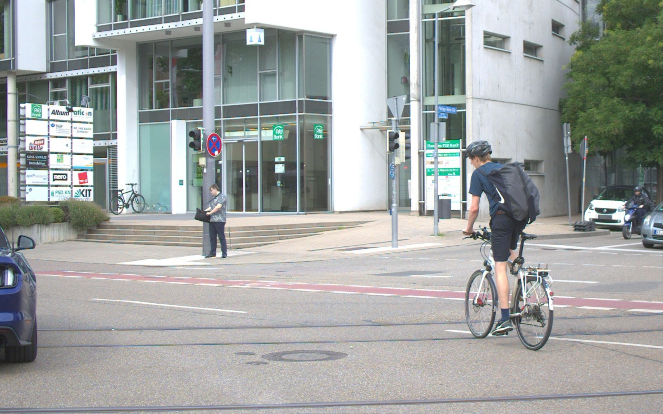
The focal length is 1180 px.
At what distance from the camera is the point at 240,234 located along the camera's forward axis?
32558 mm

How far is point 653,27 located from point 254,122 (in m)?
15.3

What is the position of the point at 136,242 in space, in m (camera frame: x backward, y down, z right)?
(-34.00, 1.13, -5.54)

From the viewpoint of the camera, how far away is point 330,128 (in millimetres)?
41984

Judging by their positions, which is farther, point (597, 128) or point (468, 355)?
point (597, 128)

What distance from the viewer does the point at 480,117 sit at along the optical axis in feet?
131

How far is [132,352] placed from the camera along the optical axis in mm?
11157

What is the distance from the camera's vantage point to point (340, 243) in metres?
32.9

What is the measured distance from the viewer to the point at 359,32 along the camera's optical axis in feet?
141

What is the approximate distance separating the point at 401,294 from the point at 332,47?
1157 inches

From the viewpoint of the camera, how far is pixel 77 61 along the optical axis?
49.7 meters

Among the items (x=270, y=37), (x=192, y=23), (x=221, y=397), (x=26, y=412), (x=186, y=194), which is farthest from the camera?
(x=186, y=194)

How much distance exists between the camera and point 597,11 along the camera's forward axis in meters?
50.8

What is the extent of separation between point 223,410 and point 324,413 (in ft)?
2.38

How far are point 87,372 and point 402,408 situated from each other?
312cm

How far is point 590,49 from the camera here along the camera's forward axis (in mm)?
46472

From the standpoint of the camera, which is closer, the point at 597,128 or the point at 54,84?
the point at 597,128

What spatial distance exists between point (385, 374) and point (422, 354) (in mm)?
1345

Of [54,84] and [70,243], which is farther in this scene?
[54,84]

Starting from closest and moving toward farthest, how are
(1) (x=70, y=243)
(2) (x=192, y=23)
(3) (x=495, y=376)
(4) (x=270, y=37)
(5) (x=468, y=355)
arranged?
(3) (x=495, y=376) → (5) (x=468, y=355) → (1) (x=70, y=243) → (4) (x=270, y=37) → (2) (x=192, y=23)

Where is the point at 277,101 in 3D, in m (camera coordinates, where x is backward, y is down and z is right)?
(-42.51, -3.60, -1.86)

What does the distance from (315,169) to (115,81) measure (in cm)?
1156

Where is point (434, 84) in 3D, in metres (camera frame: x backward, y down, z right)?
(-41.27, -4.12, 3.66)
